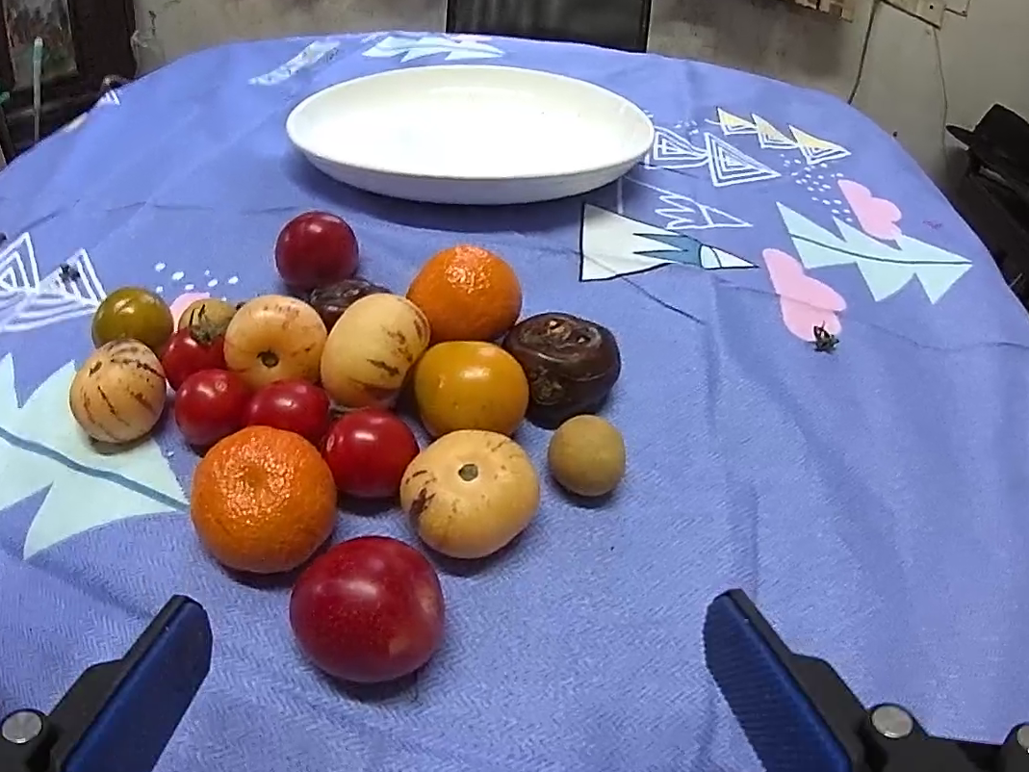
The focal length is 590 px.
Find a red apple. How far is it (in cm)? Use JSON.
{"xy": [369, 606], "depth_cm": 13.8}
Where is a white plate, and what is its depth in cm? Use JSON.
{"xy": [427, 133], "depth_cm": 40.9}
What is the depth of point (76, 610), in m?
0.161
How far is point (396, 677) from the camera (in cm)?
14.3
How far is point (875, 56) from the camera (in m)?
0.988
